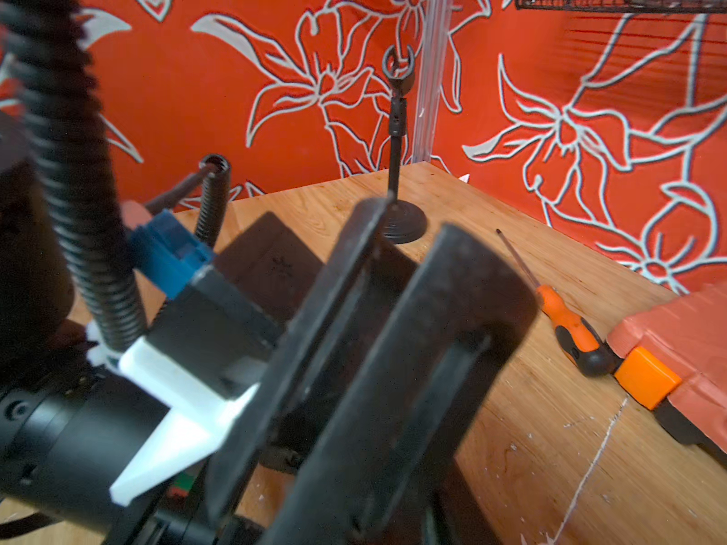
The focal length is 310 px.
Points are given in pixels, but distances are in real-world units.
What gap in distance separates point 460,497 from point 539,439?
0.225m

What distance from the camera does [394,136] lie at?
16.15 inches

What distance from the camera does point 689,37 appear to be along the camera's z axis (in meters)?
0.326

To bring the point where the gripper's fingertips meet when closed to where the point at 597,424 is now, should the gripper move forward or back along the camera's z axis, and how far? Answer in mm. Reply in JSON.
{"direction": "forward", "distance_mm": 152}

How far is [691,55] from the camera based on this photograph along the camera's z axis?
0.329 meters

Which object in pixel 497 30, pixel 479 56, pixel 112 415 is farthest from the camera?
pixel 479 56

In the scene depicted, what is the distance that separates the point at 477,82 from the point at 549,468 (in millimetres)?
610

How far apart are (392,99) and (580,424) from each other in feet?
1.251

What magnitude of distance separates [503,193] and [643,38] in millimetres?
278

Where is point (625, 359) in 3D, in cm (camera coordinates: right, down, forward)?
(23.3, 7.2, 26.0)

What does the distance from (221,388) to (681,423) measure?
332mm

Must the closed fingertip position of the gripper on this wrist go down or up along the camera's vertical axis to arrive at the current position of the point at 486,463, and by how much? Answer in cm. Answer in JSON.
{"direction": "down", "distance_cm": 8.5}

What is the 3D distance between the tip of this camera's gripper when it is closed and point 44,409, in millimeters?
111

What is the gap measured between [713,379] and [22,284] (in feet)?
1.277

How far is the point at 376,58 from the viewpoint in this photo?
600 mm

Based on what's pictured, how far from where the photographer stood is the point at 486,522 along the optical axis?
6.2 centimetres

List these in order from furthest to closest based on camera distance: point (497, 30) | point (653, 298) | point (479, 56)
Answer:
point (479, 56) > point (497, 30) > point (653, 298)

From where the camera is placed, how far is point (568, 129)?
0.464 metres

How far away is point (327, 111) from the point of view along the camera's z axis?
0.606 meters

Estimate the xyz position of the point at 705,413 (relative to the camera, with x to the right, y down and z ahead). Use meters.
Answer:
(0.250, 0.096, 0.211)

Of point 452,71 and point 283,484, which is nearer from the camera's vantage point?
point 283,484

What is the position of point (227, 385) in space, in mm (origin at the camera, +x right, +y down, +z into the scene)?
(-31, 24, 73)

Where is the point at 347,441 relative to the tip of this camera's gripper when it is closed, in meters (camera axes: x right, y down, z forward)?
(-0.009, -0.020, -0.040)

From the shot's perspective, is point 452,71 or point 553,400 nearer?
point 553,400

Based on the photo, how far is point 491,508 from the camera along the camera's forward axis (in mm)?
206

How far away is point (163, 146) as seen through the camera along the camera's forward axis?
504 mm

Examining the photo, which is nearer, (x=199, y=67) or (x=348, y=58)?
(x=199, y=67)
